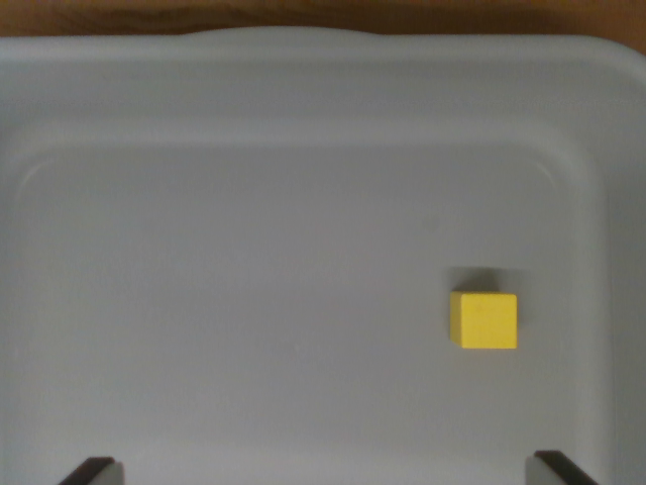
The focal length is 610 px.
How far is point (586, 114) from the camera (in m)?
0.531
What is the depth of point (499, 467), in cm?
52.9
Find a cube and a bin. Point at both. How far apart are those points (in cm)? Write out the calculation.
Cube: at (485, 320), depth ≈ 48.6 cm
Bin: at (303, 91), depth ≈ 53.4 cm
Offset in the image plane ≈ 24.1 cm
Depth offset = 53.4 - 48.6 = 4.8 cm
Straight-line distance = sqrt(offset in the image plane^2 + depth offset^2) = sqrt(24.1^2 + 4.8^2) = 24.6 cm
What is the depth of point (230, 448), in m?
0.527
